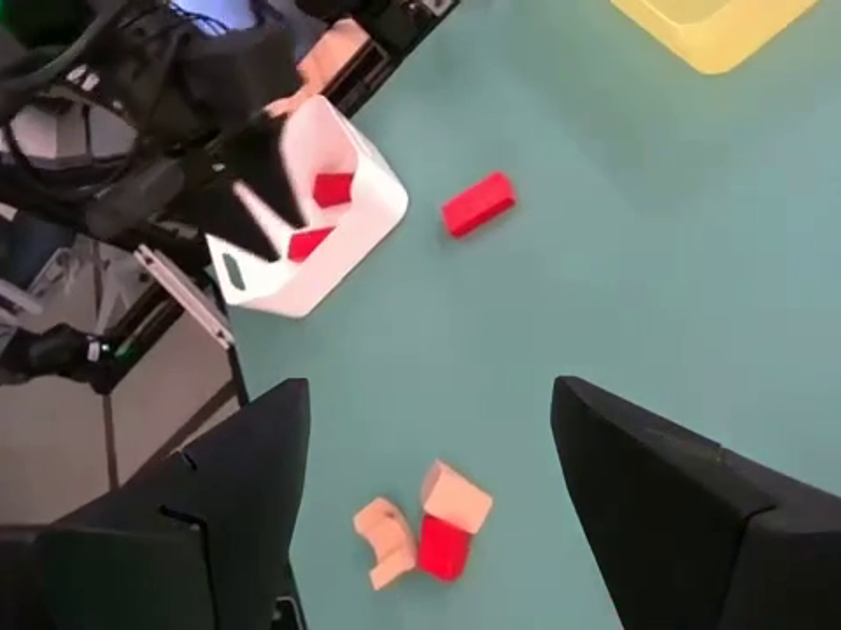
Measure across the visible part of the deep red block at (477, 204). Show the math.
Physical size ~ 6.4 cm
Edges: (445, 226), (510, 184)
Apparent size = sqrt((510 - 445)**2 + (226 - 184)**2) = 77 px
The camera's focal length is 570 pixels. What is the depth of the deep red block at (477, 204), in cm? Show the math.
Depth = focal length * physical size / apparent size = 570 * 6.4 / 77 = 47.4 cm
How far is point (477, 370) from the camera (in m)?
0.449
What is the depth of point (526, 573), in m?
0.381
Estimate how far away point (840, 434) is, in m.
0.297
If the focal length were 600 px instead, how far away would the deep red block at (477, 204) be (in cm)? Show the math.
Depth = focal length * physical size / apparent size = 600 * 6.4 / 77 = 49.9 cm
